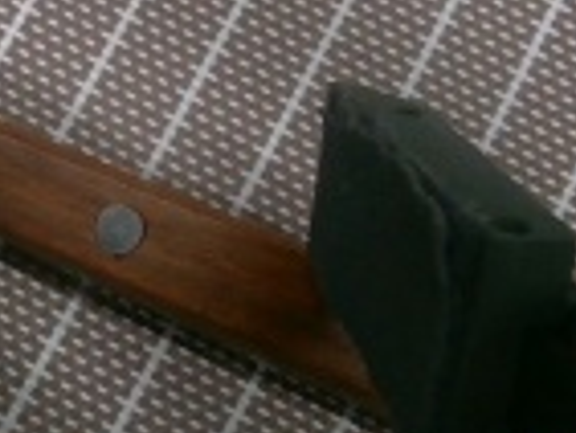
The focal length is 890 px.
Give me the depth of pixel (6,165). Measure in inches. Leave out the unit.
4.1

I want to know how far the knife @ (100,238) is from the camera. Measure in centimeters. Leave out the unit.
10.9

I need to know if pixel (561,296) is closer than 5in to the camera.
yep

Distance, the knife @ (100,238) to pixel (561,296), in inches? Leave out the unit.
2.1

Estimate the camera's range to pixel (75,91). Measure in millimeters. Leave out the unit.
118

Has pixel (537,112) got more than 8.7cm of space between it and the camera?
yep

